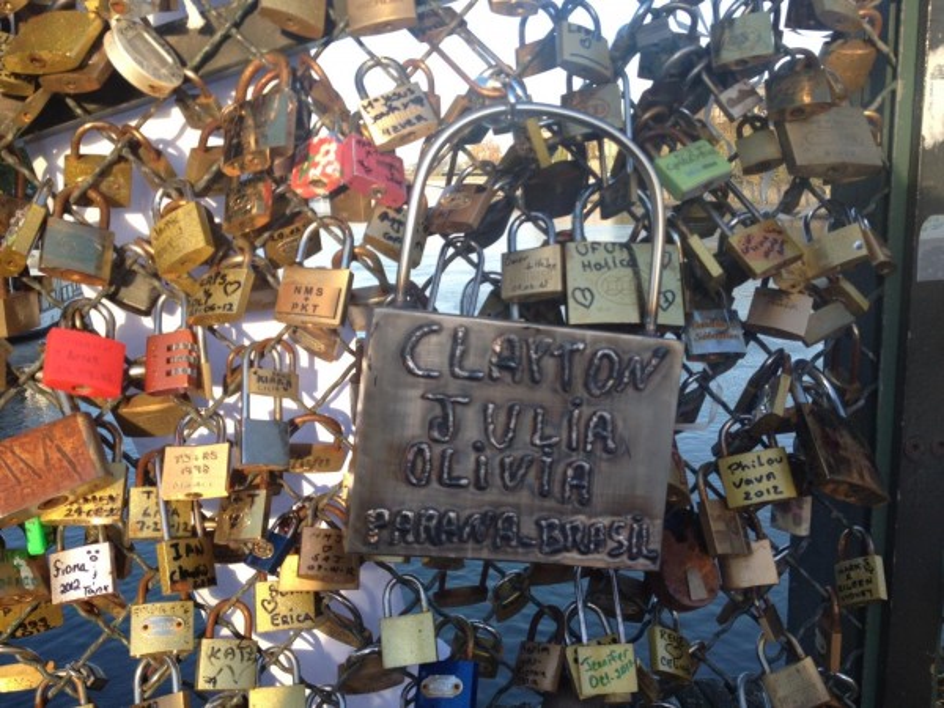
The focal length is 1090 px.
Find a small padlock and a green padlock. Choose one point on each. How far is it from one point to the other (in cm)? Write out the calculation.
Small padlock: at (833, 444), depth ≈ 60.1 cm
Green padlock: at (693, 170), depth ≈ 58.2 cm
Difference across the image ≈ 16.8 cm
Depth difference = 60.1 − 58.2 = 1.9 cm
Total distance = √(difference across the image² + depth difference²) = √(16.8² + 1.9²) = 16.9 cm
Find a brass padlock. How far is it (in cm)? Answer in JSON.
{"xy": [831, 145], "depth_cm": 59.4}
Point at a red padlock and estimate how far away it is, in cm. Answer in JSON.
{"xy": [172, 357], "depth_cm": 58.4}
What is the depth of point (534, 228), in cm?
60.8
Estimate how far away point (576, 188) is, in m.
0.617
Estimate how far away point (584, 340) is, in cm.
52.8
